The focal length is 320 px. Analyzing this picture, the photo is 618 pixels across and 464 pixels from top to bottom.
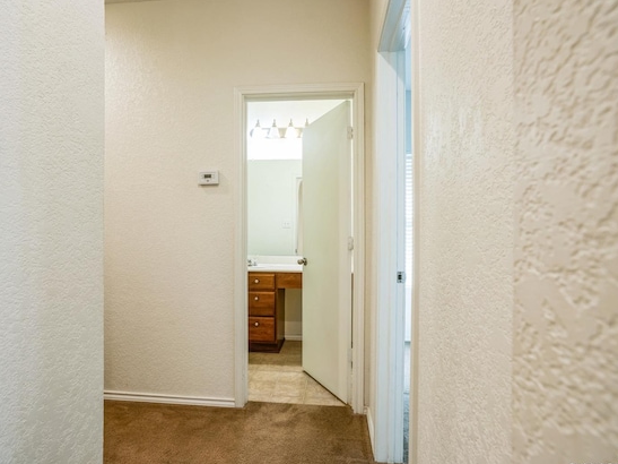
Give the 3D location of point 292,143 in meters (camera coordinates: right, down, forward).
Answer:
(-0.19, -0.99, 3.60)

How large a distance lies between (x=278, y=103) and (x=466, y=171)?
282 centimetres

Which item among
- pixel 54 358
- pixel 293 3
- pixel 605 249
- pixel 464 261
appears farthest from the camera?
pixel 293 3

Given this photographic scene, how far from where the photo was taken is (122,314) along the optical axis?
224 cm

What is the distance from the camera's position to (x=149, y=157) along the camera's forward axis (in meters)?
2.20

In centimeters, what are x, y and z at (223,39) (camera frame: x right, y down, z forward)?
(-58, -130, 216)

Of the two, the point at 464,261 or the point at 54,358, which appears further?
the point at 54,358

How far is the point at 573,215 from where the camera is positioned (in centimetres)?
25

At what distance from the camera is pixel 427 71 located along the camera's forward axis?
2.39ft

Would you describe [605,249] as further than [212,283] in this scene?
No

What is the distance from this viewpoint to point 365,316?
2077 millimetres

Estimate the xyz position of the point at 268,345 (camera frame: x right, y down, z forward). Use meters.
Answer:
(-0.41, 1.12, 3.22)

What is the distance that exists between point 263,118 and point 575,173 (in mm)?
3412

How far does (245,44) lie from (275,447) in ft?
8.06

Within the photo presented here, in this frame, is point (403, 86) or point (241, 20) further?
point (241, 20)

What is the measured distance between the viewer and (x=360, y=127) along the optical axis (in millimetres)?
2074

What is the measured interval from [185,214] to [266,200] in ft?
5.02

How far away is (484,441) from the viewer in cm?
45

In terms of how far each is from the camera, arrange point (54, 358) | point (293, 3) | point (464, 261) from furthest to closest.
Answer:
point (293, 3), point (54, 358), point (464, 261)

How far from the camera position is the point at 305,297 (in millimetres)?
2689

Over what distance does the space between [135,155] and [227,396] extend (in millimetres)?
1750

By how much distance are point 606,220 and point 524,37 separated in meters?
0.20

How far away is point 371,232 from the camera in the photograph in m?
2.02
